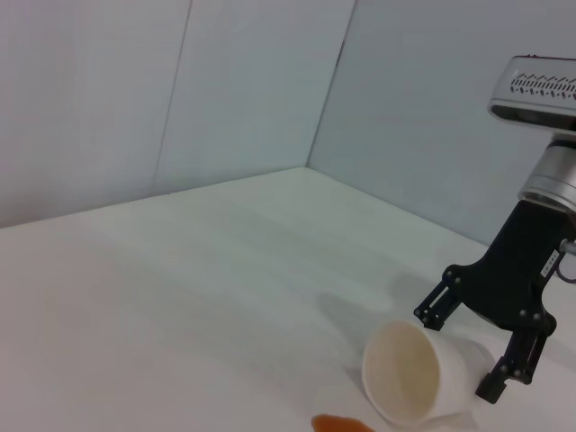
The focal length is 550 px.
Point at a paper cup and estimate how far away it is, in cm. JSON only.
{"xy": [418, 373], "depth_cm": 39.5}
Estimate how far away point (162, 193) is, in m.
0.664
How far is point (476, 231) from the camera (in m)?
0.851
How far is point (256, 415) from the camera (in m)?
0.353
